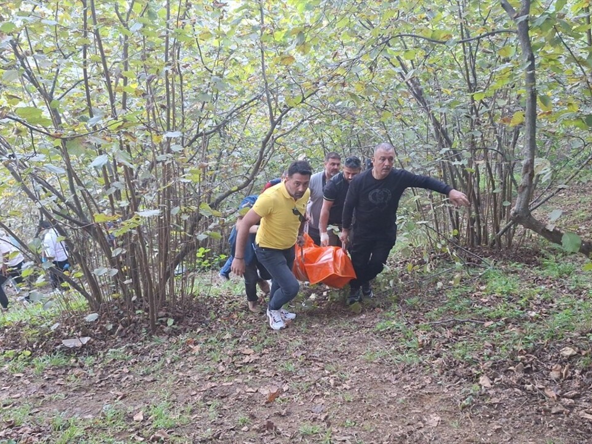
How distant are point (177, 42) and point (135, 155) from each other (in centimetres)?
124

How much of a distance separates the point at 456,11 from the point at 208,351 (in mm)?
4521

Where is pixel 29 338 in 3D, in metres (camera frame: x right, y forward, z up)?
(-2.80, 5.11, -1.23)

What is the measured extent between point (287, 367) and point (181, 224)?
2.08 metres

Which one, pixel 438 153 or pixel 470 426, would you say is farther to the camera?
pixel 438 153

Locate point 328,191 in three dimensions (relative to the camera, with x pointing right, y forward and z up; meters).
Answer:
(0.37, 5.30, 0.34)

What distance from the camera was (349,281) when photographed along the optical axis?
5.22 m

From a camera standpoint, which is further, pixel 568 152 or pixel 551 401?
pixel 568 152

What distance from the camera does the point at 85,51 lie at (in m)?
4.75

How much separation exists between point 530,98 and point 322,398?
247 cm

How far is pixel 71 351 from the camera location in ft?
15.9

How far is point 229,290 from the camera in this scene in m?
6.68

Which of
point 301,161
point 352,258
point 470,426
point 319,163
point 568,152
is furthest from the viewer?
point 319,163

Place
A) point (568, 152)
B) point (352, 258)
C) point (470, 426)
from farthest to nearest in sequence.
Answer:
point (568, 152)
point (352, 258)
point (470, 426)

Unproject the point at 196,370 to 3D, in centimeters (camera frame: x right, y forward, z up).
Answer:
(-87, 423, -131)

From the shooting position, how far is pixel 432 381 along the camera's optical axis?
141 inches

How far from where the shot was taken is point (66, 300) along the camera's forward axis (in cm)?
520

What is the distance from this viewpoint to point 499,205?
6091 mm

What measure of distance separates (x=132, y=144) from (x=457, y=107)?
3371 millimetres

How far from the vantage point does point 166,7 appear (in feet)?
15.3

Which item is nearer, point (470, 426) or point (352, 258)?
point (470, 426)

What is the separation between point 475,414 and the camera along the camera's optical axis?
3126 mm

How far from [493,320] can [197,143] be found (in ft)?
12.3
